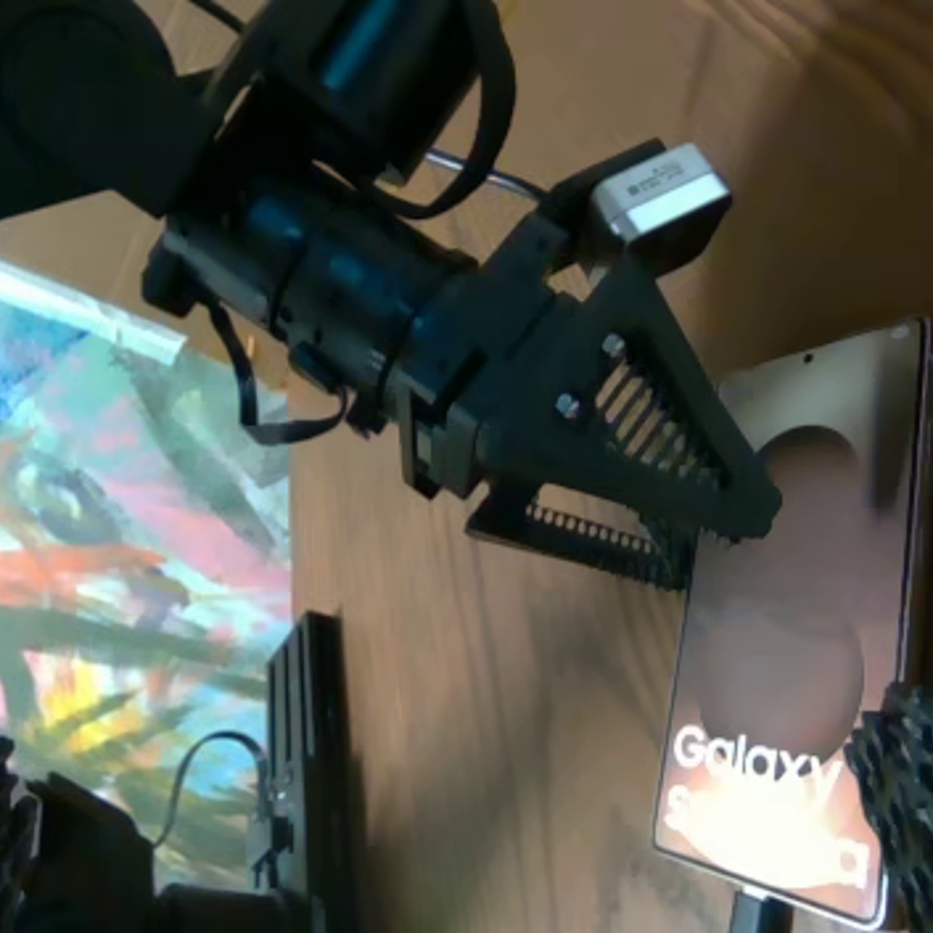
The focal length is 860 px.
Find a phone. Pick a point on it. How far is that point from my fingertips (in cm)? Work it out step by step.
Where the fingertips would meet: pixel (405, 787), depth ≈ 9.5 cm
Phone: pixel (799, 638), depth ≈ 24.3 cm
Ahead = object depth − fingertip depth = 24.3 − 9.5 = 14.8 cm
Right of the fingertips ≈ 11.2 cm
Down from the fingertips ≈ 1.2 cm
Total distance = √(ahead² + right² + down²) = √(14.8² + 11.2² + 1.2²) = 18.6 cm
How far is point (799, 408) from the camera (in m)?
0.267
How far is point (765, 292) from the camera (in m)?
0.309
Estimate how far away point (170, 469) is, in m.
0.950
